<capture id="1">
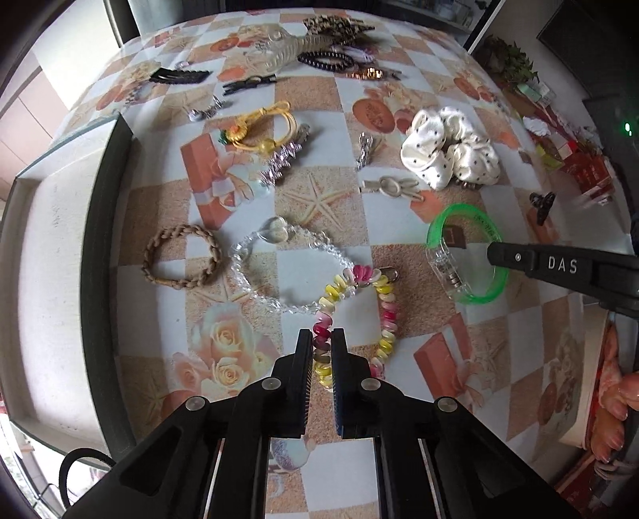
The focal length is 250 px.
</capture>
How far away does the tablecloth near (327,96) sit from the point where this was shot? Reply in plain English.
The tablecloth near (327,96) sits about 195 mm away.

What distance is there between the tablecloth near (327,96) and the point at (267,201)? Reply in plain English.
Straight line: 133 mm.

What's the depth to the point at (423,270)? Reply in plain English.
Maybe 169 mm.

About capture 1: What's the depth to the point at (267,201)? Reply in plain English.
Approximately 164 mm.

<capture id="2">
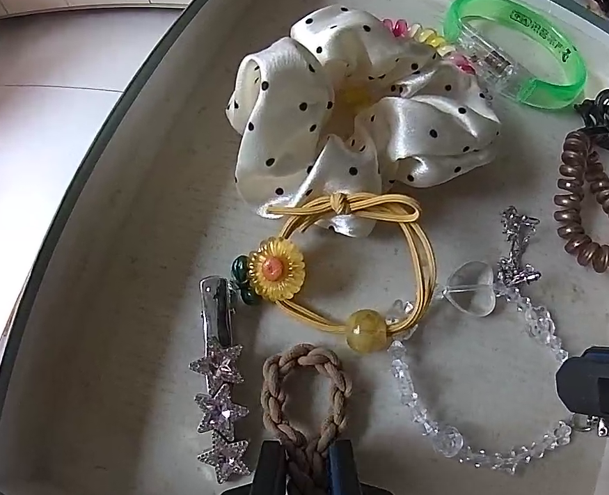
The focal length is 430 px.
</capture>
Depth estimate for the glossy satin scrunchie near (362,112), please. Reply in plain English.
I'd say 137 mm.

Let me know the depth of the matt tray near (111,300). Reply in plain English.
That's 136 mm.

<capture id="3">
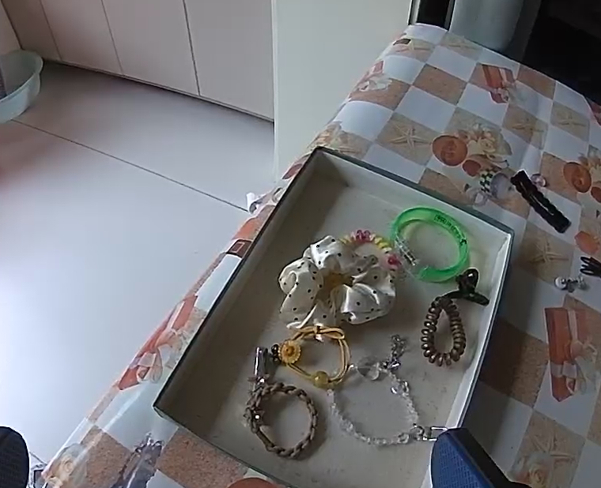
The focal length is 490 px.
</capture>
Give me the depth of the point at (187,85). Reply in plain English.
About 1300 mm.

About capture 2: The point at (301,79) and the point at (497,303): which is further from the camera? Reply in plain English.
The point at (497,303) sits farther back.

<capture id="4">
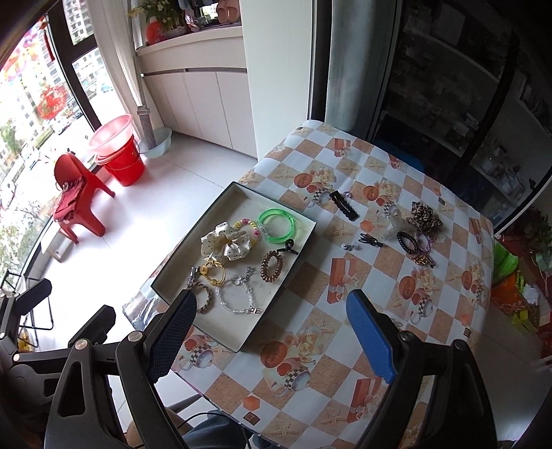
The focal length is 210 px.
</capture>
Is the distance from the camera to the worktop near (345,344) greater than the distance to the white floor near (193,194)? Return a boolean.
false

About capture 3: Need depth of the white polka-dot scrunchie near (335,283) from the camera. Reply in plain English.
Around 399 mm.

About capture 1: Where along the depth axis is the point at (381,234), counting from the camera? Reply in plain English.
170 mm from the camera.

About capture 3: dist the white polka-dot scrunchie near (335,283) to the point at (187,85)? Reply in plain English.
Straight line: 1076 mm.

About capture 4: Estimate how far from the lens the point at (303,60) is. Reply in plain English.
It's 475 mm away.

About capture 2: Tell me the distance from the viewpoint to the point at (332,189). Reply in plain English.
Estimated at 125 mm.

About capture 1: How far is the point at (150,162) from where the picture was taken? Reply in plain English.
The depth is 159 mm.

